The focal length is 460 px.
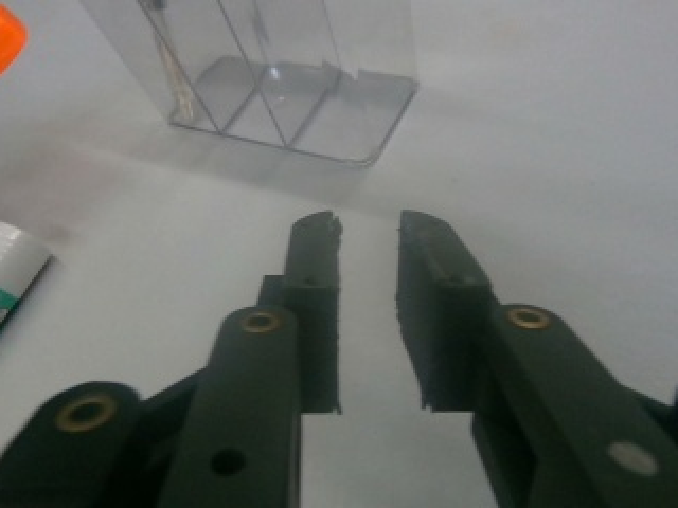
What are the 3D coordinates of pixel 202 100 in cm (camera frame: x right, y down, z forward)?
(-6.3, -7.1, 21.2)

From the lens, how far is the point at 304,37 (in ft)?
0.50

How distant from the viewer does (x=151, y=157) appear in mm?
238

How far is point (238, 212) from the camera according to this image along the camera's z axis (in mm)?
203

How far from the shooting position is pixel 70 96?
0.29 meters

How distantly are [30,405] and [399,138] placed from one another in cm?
18.4

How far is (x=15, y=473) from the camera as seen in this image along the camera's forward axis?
50 millimetres

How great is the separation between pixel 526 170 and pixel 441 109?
0.05 metres

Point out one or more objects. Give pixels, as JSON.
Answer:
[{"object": "clear plastic organizer", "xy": [278, 85]}]

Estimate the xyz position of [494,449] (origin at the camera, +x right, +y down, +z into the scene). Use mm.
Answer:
(23, 29, 69)

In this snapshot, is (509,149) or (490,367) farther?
(509,149)

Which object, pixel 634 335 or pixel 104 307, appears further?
pixel 104 307

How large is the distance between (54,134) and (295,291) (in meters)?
0.26

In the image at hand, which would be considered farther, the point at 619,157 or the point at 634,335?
the point at 619,157

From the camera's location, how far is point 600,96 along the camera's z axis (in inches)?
7.55

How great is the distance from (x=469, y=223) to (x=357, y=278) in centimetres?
4.7

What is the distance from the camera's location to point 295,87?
17.5 cm

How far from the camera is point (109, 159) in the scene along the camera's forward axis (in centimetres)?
24.5
